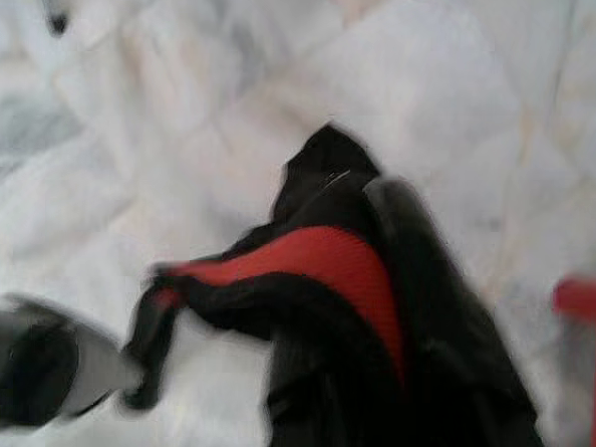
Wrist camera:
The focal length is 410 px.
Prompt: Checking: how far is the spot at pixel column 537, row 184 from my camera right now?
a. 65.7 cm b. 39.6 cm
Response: a

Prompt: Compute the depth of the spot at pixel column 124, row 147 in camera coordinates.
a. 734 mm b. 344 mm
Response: a

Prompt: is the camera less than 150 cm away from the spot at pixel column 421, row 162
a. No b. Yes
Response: b

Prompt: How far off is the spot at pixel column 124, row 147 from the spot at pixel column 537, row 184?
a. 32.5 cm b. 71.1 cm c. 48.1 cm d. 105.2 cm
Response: b

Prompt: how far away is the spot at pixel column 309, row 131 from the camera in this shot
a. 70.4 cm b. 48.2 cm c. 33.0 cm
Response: a

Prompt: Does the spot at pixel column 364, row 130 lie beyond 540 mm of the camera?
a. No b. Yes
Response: b

